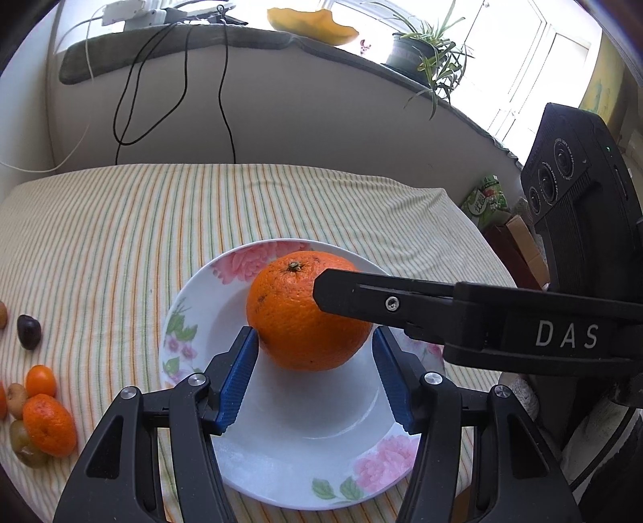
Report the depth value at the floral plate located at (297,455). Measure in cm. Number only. 10.4
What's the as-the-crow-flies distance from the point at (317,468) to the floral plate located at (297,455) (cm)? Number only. 1.3
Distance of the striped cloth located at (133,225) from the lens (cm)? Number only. 17.9
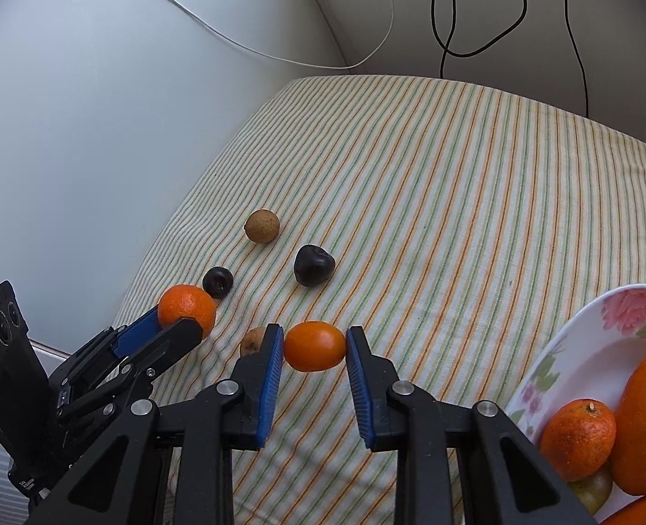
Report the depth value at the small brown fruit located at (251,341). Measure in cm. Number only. 15.1
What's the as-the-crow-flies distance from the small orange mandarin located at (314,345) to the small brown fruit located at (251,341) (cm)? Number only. 5.4
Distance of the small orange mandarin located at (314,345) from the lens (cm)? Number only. 11.3
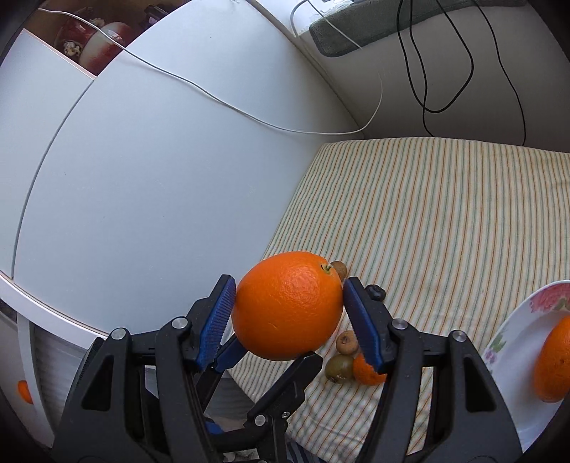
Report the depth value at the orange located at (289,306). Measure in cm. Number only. 9.9
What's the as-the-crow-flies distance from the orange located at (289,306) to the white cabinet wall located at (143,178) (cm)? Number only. 25.4
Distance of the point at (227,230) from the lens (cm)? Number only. 33.2
